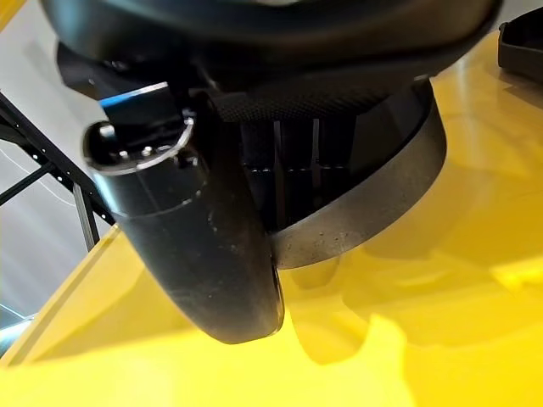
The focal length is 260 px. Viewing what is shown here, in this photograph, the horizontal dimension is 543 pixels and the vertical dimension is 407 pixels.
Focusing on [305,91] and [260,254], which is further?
[260,254]

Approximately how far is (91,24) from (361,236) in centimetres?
8.3

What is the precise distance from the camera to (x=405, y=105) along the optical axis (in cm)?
10.6

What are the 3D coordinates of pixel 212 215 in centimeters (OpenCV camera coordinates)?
(-1.4, 0.1, 6.1)

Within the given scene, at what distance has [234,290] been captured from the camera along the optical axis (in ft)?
0.238

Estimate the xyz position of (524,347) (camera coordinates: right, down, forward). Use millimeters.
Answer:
(114, 61, 113)

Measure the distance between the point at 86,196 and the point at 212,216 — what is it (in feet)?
2.265

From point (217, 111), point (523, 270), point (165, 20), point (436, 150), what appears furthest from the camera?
point (523, 270)

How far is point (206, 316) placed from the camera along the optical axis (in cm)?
7.7

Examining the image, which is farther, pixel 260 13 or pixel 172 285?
pixel 172 285

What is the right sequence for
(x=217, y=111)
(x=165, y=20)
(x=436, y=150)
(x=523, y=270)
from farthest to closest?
1. (x=523, y=270)
2. (x=436, y=150)
3. (x=217, y=111)
4. (x=165, y=20)

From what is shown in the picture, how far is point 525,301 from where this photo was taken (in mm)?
126

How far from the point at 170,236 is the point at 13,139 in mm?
737

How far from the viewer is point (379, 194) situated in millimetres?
86

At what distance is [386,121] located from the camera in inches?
4.15

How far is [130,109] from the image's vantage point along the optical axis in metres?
0.053

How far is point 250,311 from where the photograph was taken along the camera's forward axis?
0.079 meters

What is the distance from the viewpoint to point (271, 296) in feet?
0.271

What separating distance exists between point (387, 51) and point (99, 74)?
0.054 metres

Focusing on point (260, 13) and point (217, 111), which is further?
point (217, 111)

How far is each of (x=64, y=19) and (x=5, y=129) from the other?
0.742 m

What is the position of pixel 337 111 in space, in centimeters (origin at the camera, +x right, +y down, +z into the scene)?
(1.6, -2.5, 6.3)
